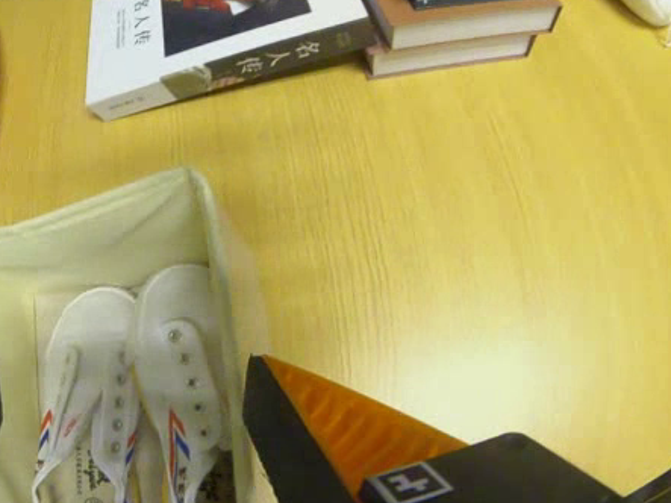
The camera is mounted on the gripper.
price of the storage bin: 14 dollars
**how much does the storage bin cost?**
14 dollars

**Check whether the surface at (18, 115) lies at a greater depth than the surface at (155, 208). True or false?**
true

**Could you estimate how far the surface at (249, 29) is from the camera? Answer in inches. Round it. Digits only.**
15

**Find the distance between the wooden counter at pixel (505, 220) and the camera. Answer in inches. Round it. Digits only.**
15

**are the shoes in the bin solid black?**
no, they're white

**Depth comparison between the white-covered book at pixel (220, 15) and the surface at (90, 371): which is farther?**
white-covered book at pixel (220, 15)

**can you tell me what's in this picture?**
a pair of white lace-up shoes sits in a pale fabric bin on a light wood surface, with some books behind it and a black and orange gripper at the bottom.

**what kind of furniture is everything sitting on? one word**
table

